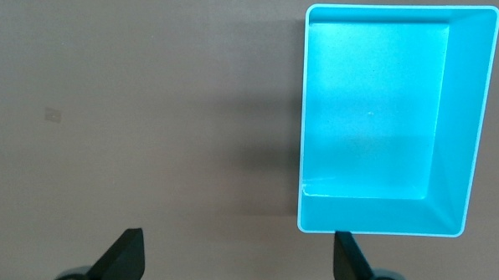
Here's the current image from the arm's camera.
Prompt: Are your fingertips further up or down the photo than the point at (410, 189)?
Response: Down.

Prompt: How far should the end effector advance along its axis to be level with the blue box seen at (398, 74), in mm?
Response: About 362 mm.

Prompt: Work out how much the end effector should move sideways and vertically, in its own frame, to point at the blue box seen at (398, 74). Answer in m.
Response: Right 0.229 m / up 0.093 m.

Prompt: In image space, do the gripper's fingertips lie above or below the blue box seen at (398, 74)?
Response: Below.

